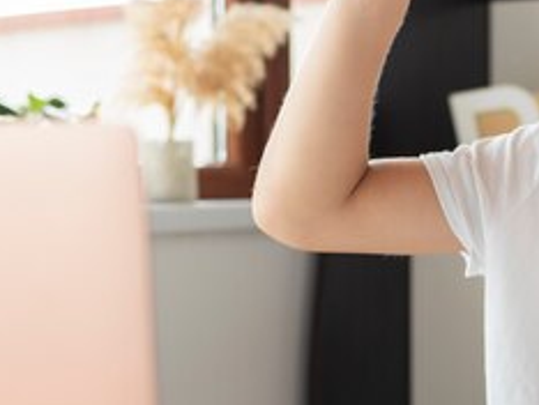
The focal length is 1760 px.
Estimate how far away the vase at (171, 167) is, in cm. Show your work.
Endpoints: (168, 139), (168, 202)
Real span ≈ 11.1 cm
Span in pixels = 202 − 139 = 63 px
Depth = focal length × real span ÷ span in pixels = 1760 × 11.1 ÷ 63 = 310.1 cm
